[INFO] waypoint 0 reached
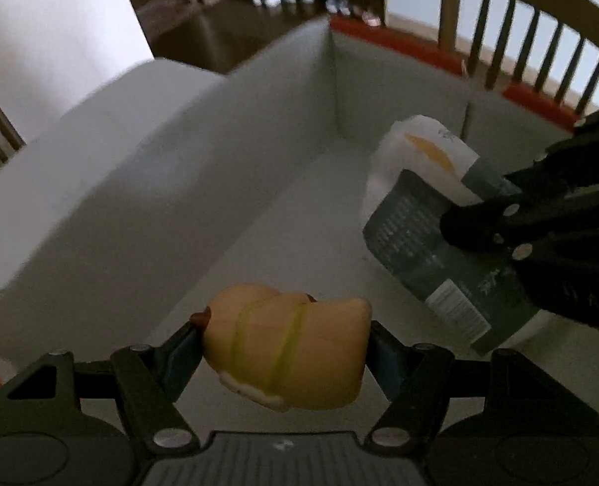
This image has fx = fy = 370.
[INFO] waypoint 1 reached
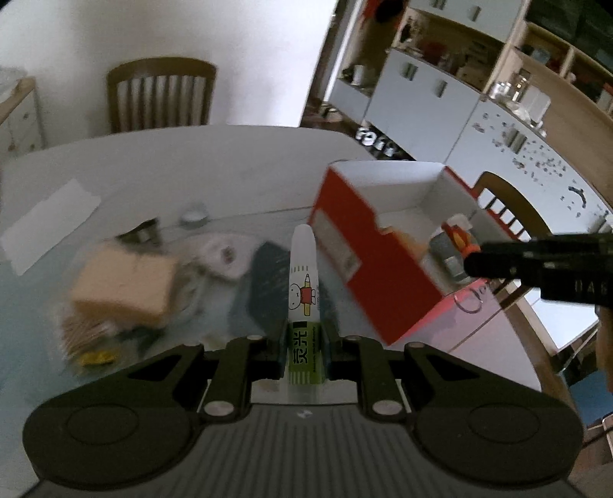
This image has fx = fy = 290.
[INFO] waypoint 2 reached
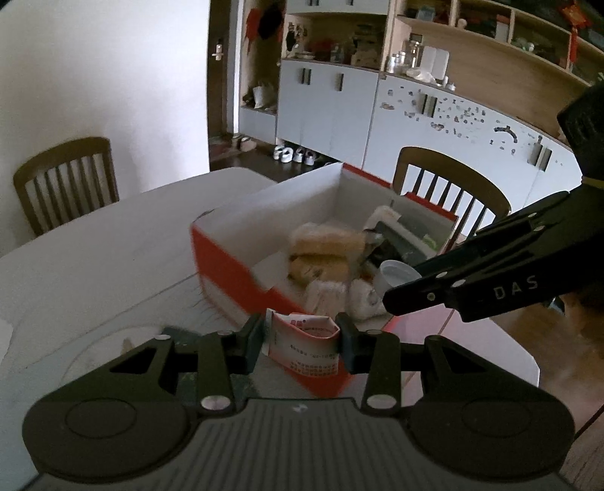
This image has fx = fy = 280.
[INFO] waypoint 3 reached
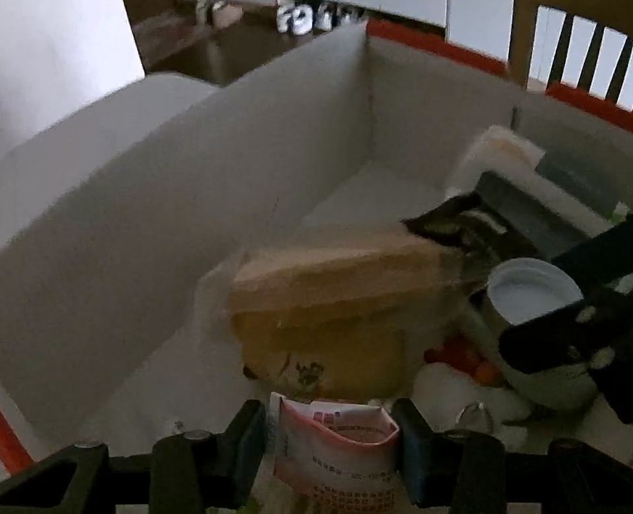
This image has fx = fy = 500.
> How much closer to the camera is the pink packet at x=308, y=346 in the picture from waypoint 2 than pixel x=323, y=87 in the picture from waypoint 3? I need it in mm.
144 millimetres
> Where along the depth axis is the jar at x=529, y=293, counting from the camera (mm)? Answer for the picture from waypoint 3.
181 millimetres
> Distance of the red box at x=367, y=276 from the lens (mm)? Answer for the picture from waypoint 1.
324 millimetres
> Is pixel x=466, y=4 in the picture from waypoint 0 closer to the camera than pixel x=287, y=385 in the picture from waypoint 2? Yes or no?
no
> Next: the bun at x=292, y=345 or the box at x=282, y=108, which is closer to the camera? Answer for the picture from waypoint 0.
the bun
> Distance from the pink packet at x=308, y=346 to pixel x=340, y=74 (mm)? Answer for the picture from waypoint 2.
2243 millimetres
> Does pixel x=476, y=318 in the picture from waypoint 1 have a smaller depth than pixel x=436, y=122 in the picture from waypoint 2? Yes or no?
yes
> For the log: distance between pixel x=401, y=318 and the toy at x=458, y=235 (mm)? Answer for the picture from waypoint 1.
131 millimetres
